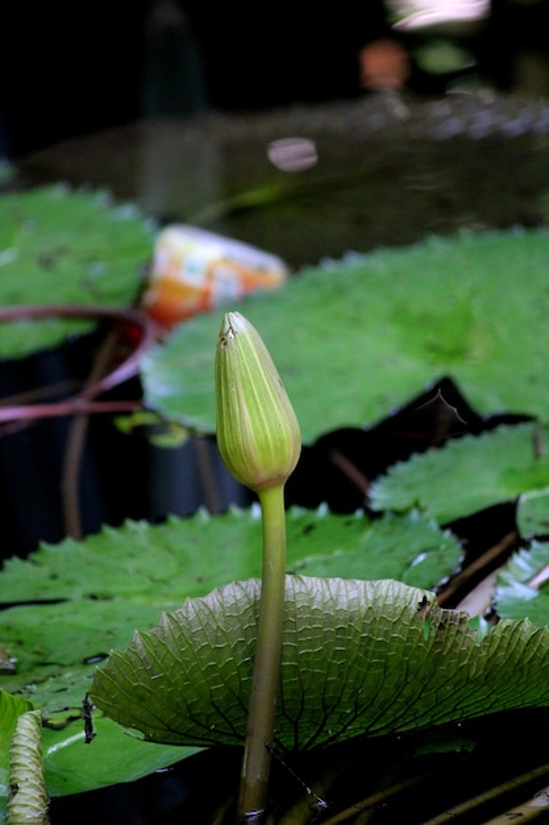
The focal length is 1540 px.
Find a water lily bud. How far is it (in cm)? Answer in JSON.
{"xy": [253, 409], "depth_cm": 55.9}
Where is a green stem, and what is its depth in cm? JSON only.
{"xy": [265, 660], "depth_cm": 58.0}
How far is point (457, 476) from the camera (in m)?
0.843
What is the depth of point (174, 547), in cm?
81.9
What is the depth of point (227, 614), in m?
0.596
